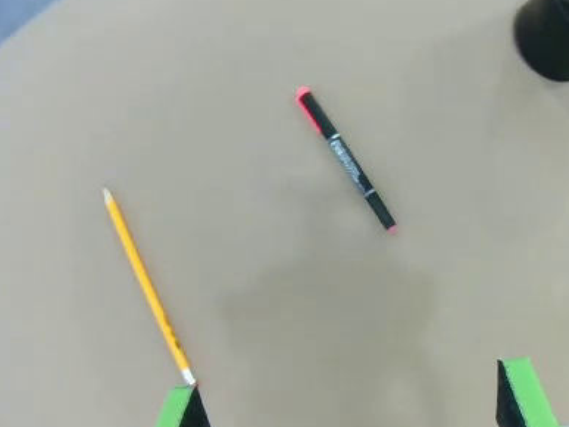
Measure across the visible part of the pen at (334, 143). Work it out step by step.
True span: about 13.8 cm
Edges: (299, 89), (393, 231)
Apparent span = sqrt((393 - 299)^2 + (231 - 89)^2) = 170 px
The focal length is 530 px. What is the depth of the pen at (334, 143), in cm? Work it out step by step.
Distance from the camera = focal length * true span / apparent span = 530 * 13.8 / 170 = 43.0 cm
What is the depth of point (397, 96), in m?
0.428
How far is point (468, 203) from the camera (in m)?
0.428
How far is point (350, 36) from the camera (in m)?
0.429
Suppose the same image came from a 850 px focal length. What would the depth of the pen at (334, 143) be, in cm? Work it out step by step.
Distance from the camera = focal length * true span / apparent span = 850 * 13.8 / 170 = 69.0 cm
